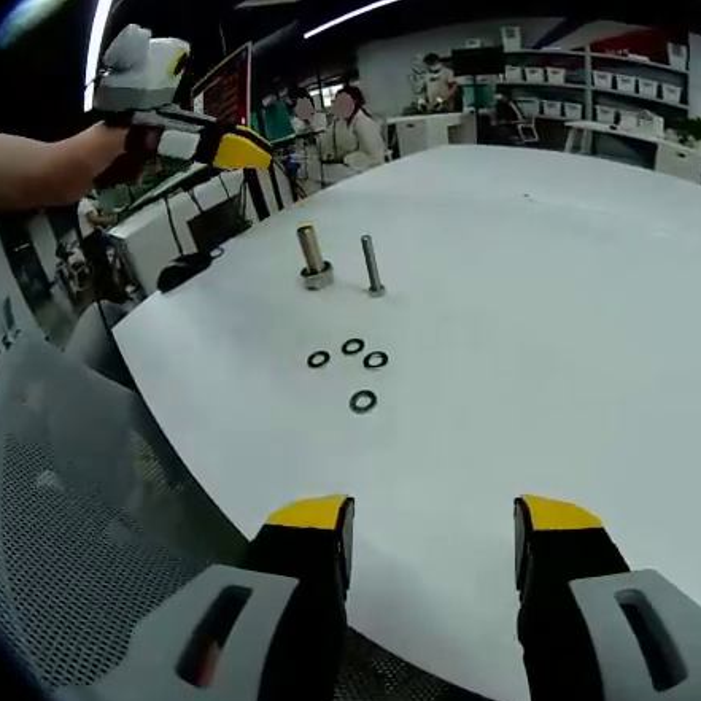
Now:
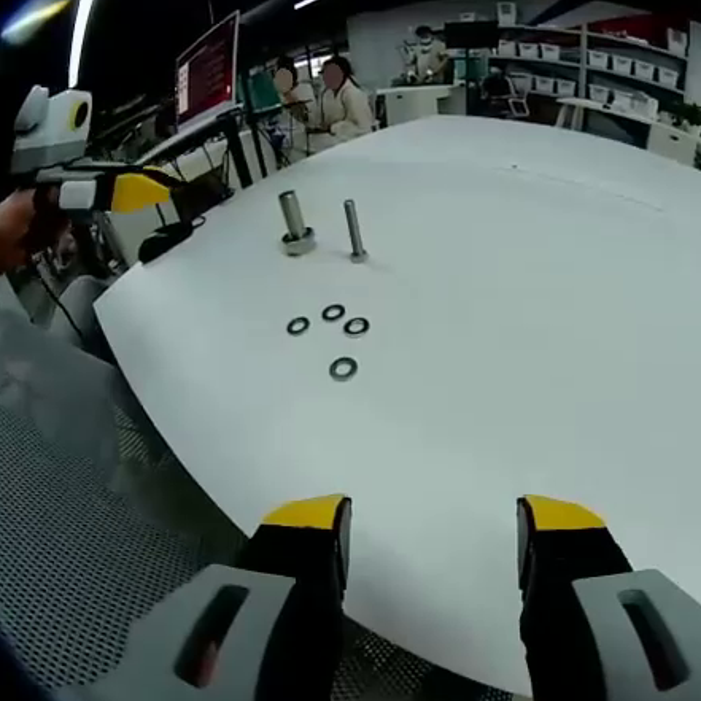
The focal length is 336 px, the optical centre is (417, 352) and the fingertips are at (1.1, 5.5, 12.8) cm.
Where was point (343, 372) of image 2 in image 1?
[363, 404]
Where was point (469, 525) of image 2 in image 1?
[474, 543]
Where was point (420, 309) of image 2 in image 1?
[437, 341]
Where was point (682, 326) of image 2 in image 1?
[692, 347]
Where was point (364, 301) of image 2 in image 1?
[383, 334]
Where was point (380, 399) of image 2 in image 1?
[398, 430]
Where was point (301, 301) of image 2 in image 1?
[320, 334]
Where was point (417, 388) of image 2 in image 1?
[434, 419]
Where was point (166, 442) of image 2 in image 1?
[184, 464]
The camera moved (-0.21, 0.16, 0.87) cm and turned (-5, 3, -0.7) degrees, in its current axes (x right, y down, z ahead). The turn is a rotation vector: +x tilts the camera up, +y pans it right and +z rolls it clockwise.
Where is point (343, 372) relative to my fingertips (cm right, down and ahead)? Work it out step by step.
In image 1: (363, 404)
Lens distortion: small
Without the rotation = (363, 404) rotated by (5, -3, 0.7) degrees = (345, 374)
Disparity in x = 345 − 343 = 2 px, too small to triangulate
Depth by eye ≈ 21.4 cm
Right of the camera = (x − centre x) × depth / focal length = (343 − 417) × 21.4 / 336 = -4.7 cm
Down from the camera = (y − centre y) × depth / focal length = (372 − 352) × 21.4 / 336 = 1.3 cm
From the fingertips = (right, down, depth) − fingertips = (-4.7, 1.3, 21.4) − (1.1, 5.5, 12.8) = (-5.8, -4.2, 8.6) cm
Between the fingers? no
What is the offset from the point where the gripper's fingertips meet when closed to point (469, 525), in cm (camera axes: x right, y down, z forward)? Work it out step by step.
In image 1: (474, 543)
Lens distortion: too large to triangulate
Depth by eye ≈ 14.4 cm
Right of the camera ≈ 2.5 cm
Down from the camera ≈ 8.3 cm
From the fingertips = (right, down, depth) − fingertips = (2.5, 8.3, 14.4) − (1.1, 5.5, 12.8) = (1.4, 2.8, 1.6) cm
Between the fingers? no
